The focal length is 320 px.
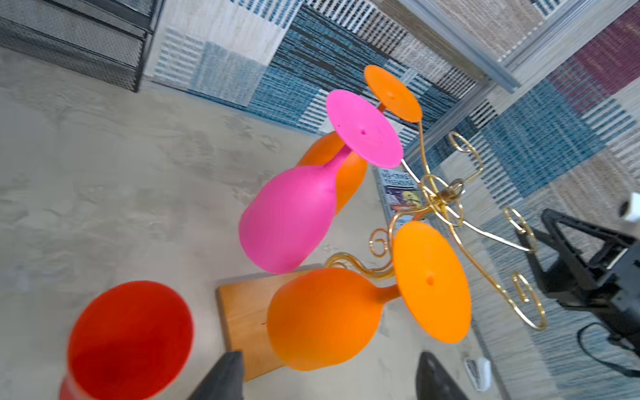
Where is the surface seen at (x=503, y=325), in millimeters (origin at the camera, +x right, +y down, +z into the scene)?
(454, 288, 786)

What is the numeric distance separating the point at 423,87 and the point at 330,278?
71.9 cm

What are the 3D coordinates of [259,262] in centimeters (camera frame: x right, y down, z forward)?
(-6.0, 5.6, 31.5)

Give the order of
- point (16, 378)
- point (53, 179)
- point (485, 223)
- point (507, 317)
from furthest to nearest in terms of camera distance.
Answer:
point (485, 223), point (507, 317), point (53, 179), point (16, 378)

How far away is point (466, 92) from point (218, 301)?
0.826 metres

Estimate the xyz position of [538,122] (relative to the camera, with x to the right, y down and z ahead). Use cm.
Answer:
(53.6, -18.0, 76.2)

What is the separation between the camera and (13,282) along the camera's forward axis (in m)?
0.353

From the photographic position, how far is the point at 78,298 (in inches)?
14.89

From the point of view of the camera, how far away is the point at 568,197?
699 millimetres

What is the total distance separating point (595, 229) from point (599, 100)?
52.4cm

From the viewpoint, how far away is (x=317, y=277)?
0.280 meters

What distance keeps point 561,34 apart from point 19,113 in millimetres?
1073

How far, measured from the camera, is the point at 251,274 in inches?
20.41

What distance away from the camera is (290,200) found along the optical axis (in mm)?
286

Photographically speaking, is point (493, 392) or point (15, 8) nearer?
point (15, 8)

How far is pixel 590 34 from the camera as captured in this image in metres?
0.692

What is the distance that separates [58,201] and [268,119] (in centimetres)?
45.2

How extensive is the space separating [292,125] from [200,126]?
0.267 meters

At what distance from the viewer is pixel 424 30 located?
27.30 inches

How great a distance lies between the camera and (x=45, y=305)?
0.359m

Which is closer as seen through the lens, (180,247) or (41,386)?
(41,386)

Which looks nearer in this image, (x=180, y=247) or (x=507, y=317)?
(x=180, y=247)

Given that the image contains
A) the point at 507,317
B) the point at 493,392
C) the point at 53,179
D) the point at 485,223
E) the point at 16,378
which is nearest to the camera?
the point at 16,378
